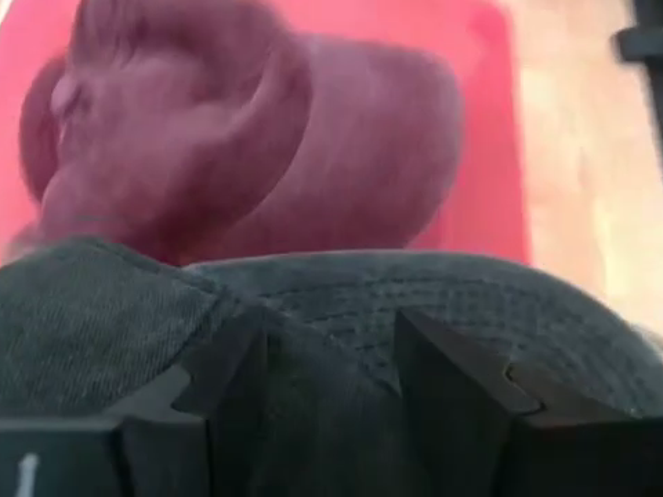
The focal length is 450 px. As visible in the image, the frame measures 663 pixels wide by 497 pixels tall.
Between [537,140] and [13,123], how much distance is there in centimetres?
36.3

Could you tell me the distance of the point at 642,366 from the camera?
11.4 centimetres

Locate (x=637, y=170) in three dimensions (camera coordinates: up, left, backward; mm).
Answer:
(57, -223, -346)

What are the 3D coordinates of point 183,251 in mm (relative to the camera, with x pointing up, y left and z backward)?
(-1, 63, -183)

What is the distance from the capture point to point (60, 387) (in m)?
0.092

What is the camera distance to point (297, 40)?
221mm

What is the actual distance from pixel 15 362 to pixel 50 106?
6.79 inches

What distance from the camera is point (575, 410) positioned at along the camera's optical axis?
62 mm

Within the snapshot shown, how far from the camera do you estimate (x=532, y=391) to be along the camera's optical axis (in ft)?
0.220

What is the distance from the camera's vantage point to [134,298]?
0.102 m

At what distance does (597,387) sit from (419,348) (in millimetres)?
50

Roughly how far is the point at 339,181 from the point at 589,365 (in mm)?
129

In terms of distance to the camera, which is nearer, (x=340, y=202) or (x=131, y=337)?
(x=131, y=337)

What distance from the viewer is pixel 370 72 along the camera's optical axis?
23.2 cm

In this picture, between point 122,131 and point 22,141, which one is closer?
point 122,131

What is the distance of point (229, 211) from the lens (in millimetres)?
191

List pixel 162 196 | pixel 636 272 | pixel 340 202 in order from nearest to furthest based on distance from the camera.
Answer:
pixel 162 196 → pixel 340 202 → pixel 636 272
